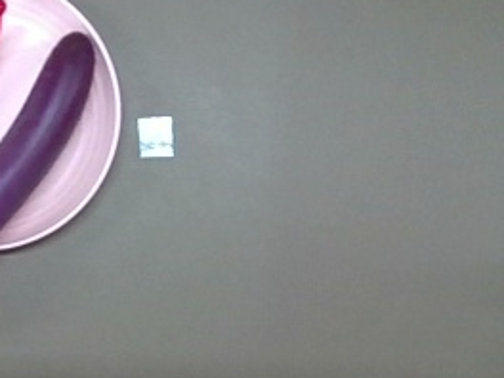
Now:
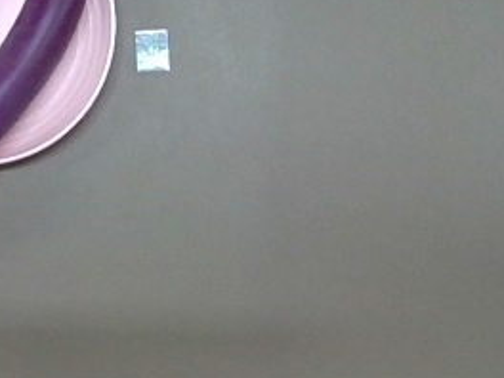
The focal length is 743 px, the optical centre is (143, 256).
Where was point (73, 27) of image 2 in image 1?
[78, 115]
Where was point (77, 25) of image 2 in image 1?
[82, 113]
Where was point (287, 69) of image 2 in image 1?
[289, 155]
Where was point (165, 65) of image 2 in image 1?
[168, 152]
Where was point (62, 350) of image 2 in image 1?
out of view
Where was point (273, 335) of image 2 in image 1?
out of view
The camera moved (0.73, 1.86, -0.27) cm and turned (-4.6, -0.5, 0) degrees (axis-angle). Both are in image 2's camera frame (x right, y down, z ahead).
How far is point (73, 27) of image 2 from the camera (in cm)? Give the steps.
Same point in image 1: (78, 115)
Lens distortion: small
Without the rotation = (78, 115) rotated by (4.6, 0.5, 0) degrees = (83, 52)
Disparity in y = 52 - 27 = 25 px
Pixels from centre = 52 - 256 = -204 px
Depth = (focal length * move down - pixels from centre * move ahead) / disparity = (743 * 1.86 - (-204) * (-0.27)) / 25 = (1381.98 - 55.08) / 25 = 1326.9 / 25 = 53.1 cm
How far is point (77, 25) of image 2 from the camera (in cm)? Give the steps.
Same point in image 1: (82, 113)
Lens distortion: small
Without the rotation = (82, 113) rotated by (4.6, 0.5, 0) degrees = (87, 50)
Disparity in y = 50 - 25 = 25 px
Pixels from centre = 50 - 256 = -206 px
Depth = (focal length * move down - pixels from centre * move ahead) / disparity = (743 * 1.86 - (-206) * (-0.27)) / 25 = (1381.98 - 55.62) / 25 = 1326.36 / 25 = 53.1 cm
